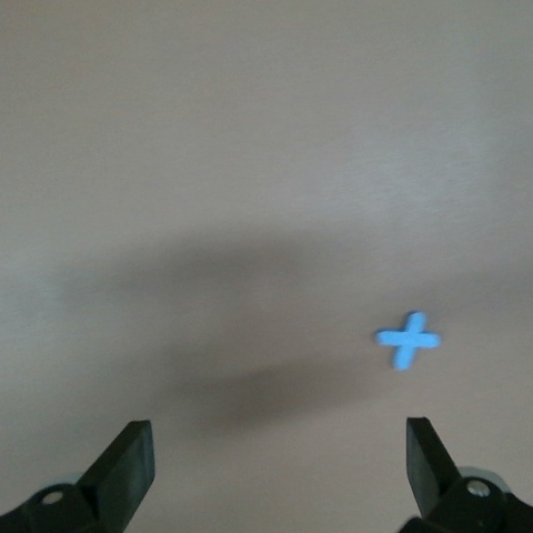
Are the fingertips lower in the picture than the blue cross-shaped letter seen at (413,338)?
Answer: yes
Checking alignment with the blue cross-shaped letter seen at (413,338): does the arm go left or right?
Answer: right
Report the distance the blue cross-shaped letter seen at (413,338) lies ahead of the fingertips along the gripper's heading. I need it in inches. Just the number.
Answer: 4.3
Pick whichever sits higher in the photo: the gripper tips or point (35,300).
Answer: point (35,300)
